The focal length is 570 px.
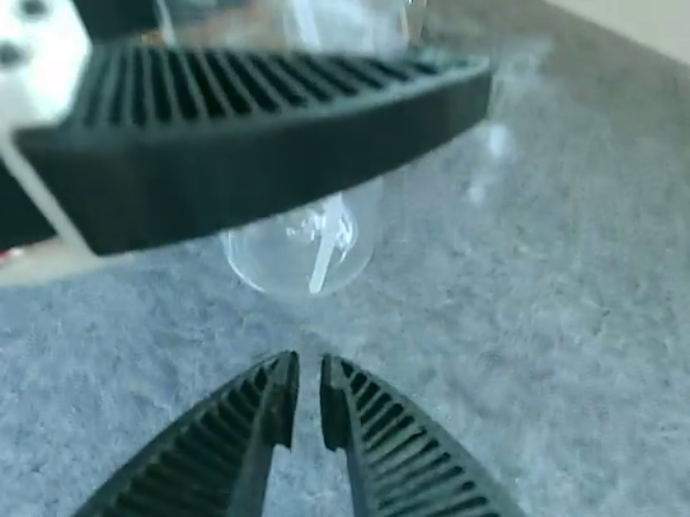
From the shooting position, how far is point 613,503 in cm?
23.2

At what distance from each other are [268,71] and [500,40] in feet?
1.252

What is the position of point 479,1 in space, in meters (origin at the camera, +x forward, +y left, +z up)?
(0.440, -0.103, 0.196)

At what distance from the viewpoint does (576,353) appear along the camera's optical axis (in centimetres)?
26.9

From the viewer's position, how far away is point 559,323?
278 mm

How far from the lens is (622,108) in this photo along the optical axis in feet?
1.244

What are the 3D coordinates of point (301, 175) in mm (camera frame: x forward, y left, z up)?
(74, 6, 11)

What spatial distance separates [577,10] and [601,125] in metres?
0.132

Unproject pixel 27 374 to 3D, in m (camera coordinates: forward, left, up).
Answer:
(0.242, 0.133, -0.049)

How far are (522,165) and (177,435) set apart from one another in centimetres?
28.8

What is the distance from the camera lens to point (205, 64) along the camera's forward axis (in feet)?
0.254

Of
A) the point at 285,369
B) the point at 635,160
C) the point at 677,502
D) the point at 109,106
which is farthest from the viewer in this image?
the point at 635,160

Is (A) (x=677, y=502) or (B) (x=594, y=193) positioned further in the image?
(B) (x=594, y=193)

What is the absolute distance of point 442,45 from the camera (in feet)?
1.327

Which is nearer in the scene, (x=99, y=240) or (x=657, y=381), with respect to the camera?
(x=99, y=240)

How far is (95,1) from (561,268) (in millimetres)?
253

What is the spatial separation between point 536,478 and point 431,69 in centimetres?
20.6

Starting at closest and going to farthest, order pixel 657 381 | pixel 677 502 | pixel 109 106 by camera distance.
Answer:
1. pixel 109 106
2. pixel 677 502
3. pixel 657 381

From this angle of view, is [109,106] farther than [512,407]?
No

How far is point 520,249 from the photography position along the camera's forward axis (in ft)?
0.991

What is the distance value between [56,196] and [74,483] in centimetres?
18.8

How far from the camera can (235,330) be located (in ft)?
0.855

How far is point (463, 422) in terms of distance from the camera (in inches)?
9.68
